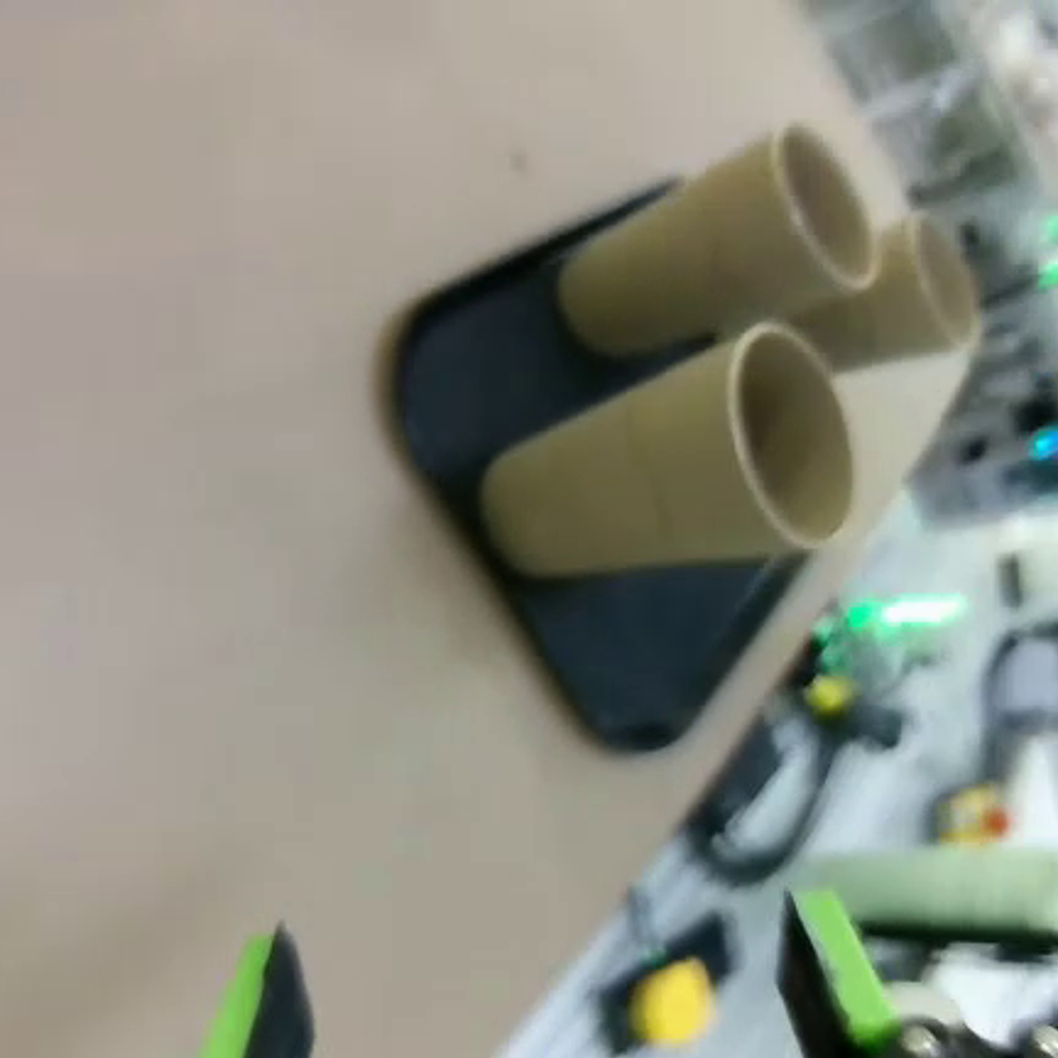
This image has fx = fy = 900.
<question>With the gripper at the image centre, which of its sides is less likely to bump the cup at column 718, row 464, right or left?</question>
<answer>left</answer>
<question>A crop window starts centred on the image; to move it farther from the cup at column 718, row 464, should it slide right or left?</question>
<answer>left</answer>
